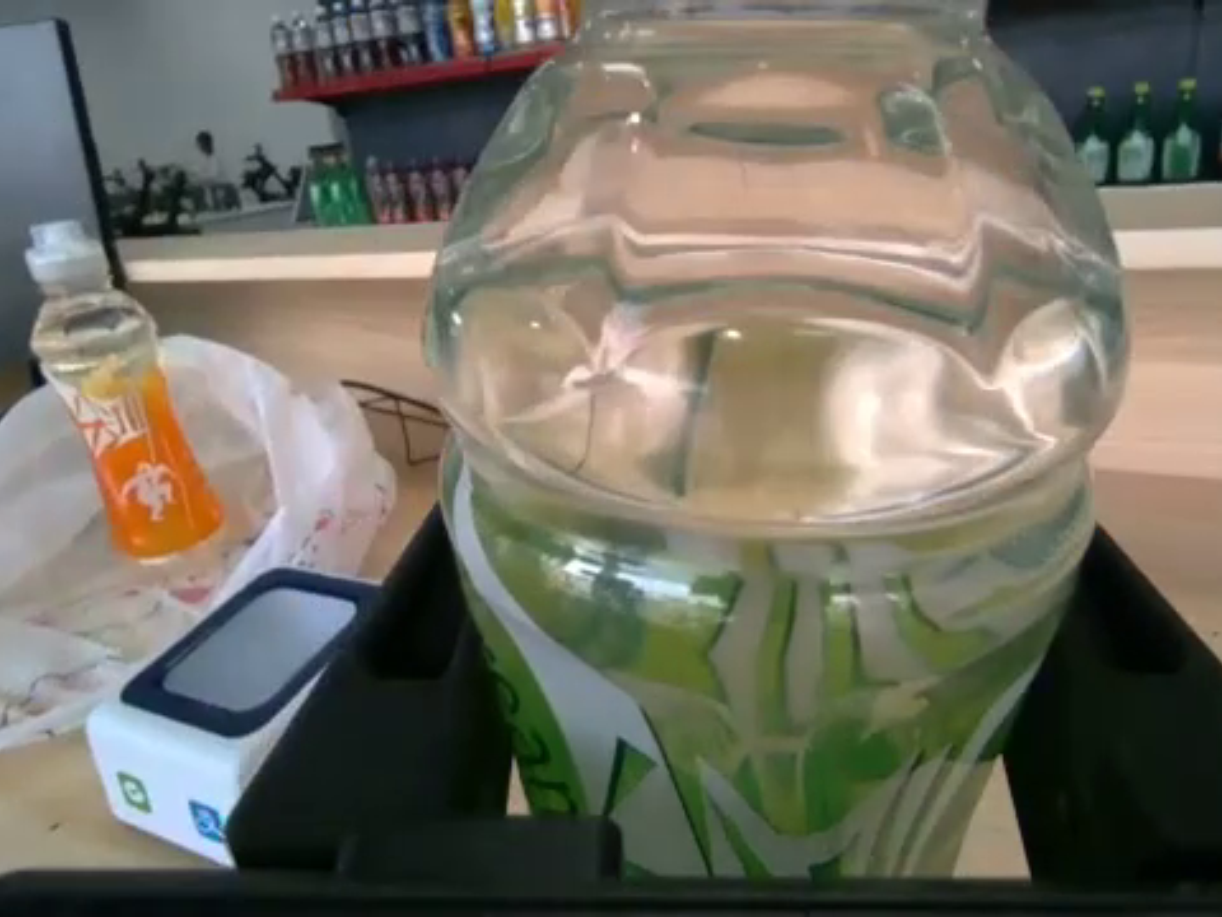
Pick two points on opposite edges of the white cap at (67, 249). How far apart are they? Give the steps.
True size ~ 4.0 cm
Endpoints: (67, 220), (67, 284)
Apparent size = 284 - 220 = 64 px
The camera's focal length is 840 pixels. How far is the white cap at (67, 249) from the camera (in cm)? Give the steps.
Depth = focal length * true size / apparent size = 840 * 4.0 / 64 = 52.5 cm
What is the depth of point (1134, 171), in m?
1.570
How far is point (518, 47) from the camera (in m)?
1.878
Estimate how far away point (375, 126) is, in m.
2.129
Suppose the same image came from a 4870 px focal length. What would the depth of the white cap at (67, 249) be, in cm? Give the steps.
Depth = focal length * true size / apparent size = 4870 * 4.0 / 64 = 304.4 cm
